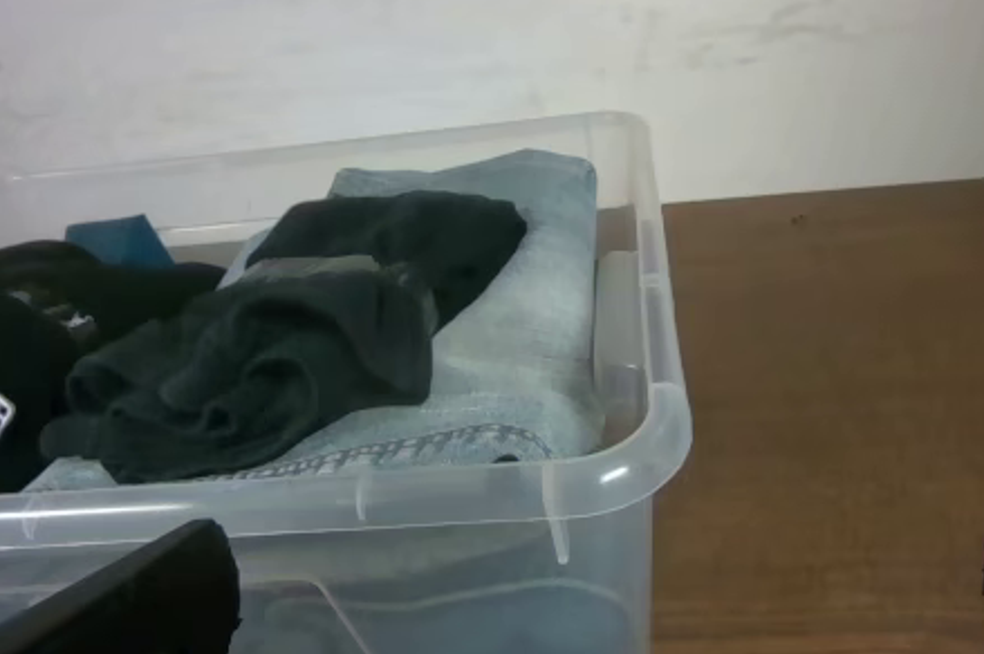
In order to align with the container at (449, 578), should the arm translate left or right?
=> left
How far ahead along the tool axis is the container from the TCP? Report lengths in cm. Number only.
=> 7.3
